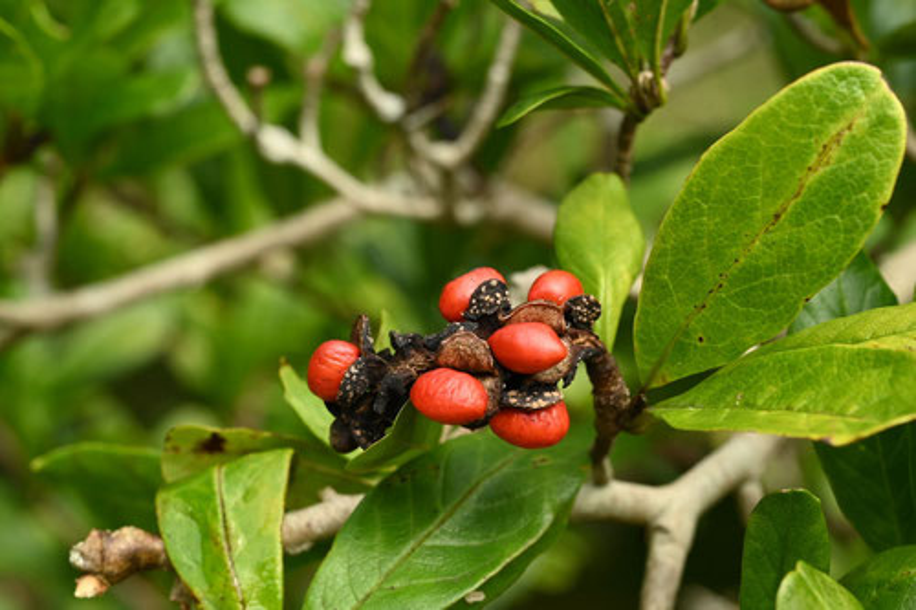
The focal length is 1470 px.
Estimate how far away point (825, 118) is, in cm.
21.3
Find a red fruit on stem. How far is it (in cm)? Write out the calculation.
Pixel: (449, 396)
Opposite edges: (411, 389), (486, 403)
Size in pixels = √((486 − 411)² + (403 − 389)²) = 76 px
Actual size ≈ 1.1 cm
Depth = focal length × actual size / size in pixels = 1470 × 1.1 / 76 = 21.3 cm
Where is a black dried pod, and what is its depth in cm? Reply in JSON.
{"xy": [532, 396], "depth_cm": 21.6}
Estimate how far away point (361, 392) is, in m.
0.219
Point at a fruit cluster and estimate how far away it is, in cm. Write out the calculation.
Pixel: (466, 363)
Opposite edges: (319, 396), (590, 334)
Size in pixels = √((590 − 319)² + (396 − 334)²) = 278 px
Actual size ≈ 4.1 cm
Depth = focal length × actual size / size in pixels = 1470 × 4.1 / 278 = 21.7 cm
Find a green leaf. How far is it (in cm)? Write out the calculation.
Pixel: (768, 220)
Opposite edges: (643, 381), (882, 81)
Size in pixels = √((882 − 643)² + (381 − 81)²) = 384 px
Actual size ≈ 5.7 cm
Depth = focal length × actual size / size in pixels = 1470 × 5.7 / 384 = 21.8 cm
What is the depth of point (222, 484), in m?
0.248
